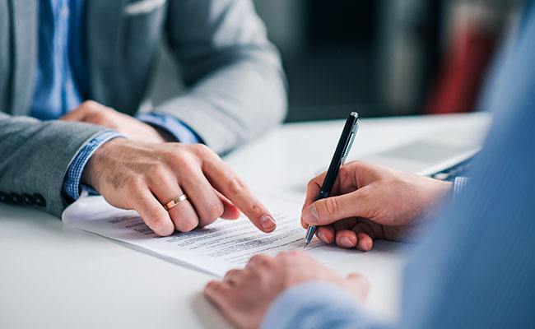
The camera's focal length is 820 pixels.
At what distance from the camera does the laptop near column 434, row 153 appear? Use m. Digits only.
1.035
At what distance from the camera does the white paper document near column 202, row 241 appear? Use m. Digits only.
0.757
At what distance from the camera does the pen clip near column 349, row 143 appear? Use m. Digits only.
0.750
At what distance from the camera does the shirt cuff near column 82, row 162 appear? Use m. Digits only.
0.818
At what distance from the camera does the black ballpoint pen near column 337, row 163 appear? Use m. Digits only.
0.759
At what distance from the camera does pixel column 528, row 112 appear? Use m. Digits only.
0.506
